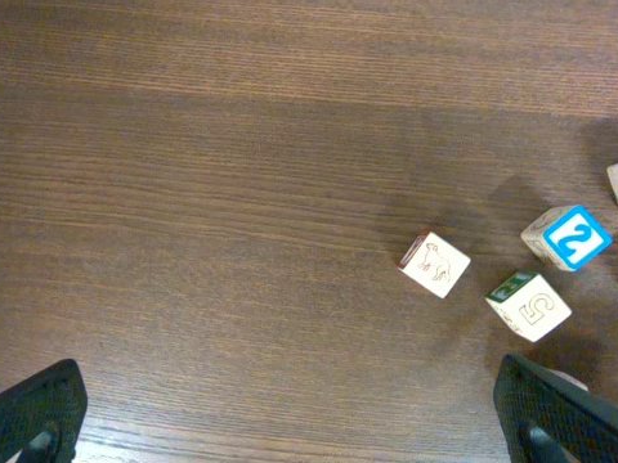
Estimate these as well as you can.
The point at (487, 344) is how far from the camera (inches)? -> About 11.4in
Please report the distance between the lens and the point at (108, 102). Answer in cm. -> About 31.1cm
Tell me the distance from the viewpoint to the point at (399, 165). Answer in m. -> About 0.295m
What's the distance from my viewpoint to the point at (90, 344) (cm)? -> About 30.9cm
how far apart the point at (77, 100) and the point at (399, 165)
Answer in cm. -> About 24.8cm
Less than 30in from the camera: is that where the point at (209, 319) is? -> Yes
